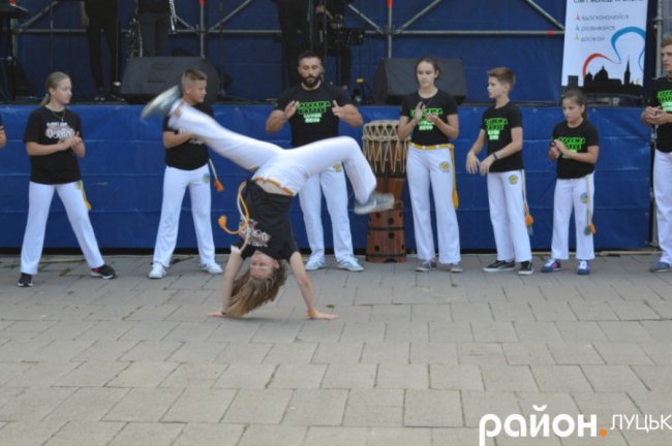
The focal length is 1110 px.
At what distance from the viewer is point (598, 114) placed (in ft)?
35.5

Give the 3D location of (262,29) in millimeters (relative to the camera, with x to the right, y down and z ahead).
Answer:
(-896, -2349, 13398)

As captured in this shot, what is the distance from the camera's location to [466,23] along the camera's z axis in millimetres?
13242

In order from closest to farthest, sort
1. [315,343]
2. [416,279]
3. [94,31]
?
[315,343]
[416,279]
[94,31]

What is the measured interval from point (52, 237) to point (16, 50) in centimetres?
332

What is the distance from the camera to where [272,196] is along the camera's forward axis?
7840mm

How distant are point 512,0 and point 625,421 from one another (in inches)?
338

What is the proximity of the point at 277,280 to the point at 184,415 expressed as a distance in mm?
2265

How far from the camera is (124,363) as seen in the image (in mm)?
6785

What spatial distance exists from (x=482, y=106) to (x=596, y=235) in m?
1.74

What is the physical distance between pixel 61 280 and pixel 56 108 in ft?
5.16

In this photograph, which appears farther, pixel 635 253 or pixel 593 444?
pixel 635 253

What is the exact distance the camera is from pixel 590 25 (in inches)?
468

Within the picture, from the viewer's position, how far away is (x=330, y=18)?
12523 mm

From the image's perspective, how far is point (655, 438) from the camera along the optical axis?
514 centimetres

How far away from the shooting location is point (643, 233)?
36.5 feet

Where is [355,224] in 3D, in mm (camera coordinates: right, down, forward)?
(194, 16, 11227)

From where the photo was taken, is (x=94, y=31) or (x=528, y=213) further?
(x=94, y=31)

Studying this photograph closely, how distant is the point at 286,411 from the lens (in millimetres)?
5691

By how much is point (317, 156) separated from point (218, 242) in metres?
3.74

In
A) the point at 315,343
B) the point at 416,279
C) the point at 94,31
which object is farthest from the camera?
the point at 94,31

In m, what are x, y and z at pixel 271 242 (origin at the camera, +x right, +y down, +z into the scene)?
(-0.45, 0.13, 7.74)

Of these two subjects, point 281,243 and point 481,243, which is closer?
point 281,243
